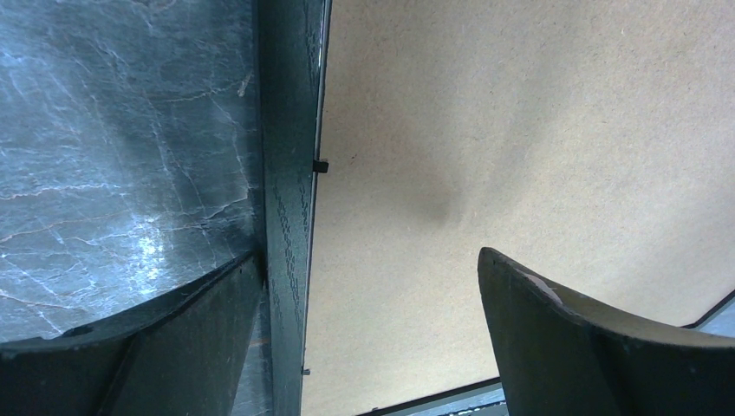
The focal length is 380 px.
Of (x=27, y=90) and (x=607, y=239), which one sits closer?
(x=27, y=90)

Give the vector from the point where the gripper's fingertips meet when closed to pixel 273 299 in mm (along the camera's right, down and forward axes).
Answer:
(-39, 19, 6)

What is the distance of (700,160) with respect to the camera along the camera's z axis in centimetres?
18.8

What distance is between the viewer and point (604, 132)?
0.15m

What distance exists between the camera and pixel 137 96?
0.323 ft

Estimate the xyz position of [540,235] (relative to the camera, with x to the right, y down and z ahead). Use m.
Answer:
(0.084, 0.013, 0.187)

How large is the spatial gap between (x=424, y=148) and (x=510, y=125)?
0.114 ft

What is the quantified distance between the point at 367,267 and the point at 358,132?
2.67 inches

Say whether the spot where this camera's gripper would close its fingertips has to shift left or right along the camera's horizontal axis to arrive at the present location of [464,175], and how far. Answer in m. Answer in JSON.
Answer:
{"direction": "right", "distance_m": 0.038}

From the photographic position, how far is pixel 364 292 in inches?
7.05

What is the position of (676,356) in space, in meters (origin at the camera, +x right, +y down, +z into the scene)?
(0.042, 0.021, 0.052)

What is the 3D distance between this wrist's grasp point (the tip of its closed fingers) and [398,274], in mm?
33

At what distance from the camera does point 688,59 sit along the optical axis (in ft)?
0.48

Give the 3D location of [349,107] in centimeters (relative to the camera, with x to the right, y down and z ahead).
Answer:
(-0.7, -3.2, 11.7)

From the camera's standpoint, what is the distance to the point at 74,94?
94 millimetres

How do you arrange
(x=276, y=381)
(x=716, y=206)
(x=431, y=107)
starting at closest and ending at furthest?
(x=431, y=107) < (x=276, y=381) < (x=716, y=206)

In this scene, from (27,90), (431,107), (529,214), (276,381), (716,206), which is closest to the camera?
(27,90)

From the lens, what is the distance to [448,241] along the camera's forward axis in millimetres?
170

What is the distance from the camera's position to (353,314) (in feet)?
0.61

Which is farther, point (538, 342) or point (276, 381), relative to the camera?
point (276, 381)

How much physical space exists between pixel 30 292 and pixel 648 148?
25.2 cm

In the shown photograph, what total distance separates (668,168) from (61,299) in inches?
10.50

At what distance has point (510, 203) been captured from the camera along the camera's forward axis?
164mm

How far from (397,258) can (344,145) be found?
0.215ft

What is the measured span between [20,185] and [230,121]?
0.06m

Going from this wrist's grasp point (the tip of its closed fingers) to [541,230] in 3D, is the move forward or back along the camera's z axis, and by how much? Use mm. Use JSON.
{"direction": "forward", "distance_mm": 35}

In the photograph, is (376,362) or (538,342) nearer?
(538,342)
